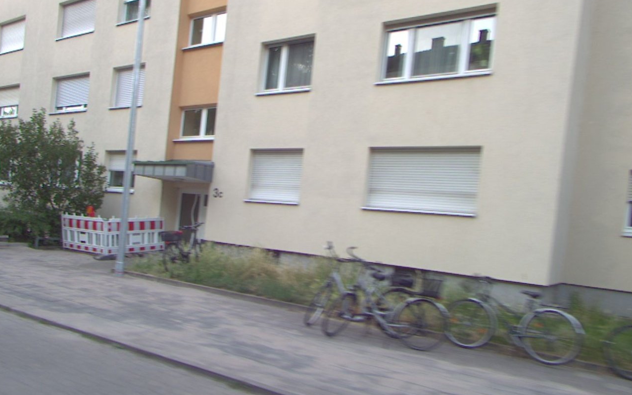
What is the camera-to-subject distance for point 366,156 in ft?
37.9

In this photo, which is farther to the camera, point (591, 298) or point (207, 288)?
point (591, 298)

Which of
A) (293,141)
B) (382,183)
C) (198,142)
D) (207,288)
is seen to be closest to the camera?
(207,288)

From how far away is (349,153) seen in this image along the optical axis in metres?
11.8

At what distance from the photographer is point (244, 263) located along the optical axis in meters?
10.5

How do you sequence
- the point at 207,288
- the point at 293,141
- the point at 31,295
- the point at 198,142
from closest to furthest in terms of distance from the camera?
the point at 31,295, the point at 207,288, the point at 293,141, the point at 198,142

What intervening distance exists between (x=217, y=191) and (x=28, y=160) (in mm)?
5779

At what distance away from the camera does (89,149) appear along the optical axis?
17.0 metres

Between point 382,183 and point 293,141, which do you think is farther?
point 293,141

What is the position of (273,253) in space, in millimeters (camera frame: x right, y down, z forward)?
(-1145, 1441, 12869)

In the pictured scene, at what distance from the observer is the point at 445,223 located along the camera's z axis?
10.4m

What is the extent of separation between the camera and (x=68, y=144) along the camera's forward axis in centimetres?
1435

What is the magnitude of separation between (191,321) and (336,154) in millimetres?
6231

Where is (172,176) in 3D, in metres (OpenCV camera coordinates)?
(-3.98, -0.56, 13.33)

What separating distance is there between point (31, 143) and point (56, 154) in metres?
1.33

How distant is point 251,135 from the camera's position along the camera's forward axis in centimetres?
1334

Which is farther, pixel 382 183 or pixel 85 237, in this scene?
pixel 85 237

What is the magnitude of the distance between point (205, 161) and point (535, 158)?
8912 mm

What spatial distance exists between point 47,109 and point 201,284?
1307 cm

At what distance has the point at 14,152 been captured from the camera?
13.8m

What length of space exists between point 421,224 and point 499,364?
4559mm

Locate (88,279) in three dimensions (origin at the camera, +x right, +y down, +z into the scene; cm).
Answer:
(-468, 161, 960)

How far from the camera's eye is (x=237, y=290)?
373 inches
